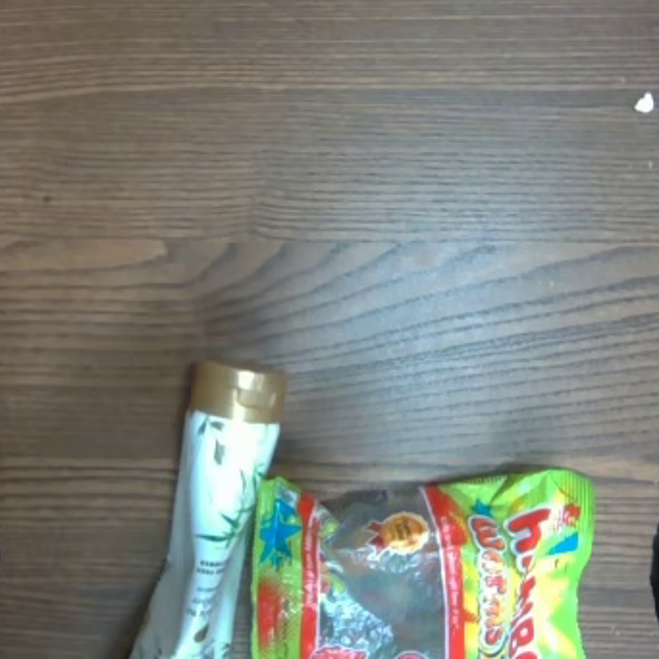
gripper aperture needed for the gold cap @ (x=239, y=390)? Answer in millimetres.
27 mm.
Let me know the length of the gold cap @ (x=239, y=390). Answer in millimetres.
45 mm.
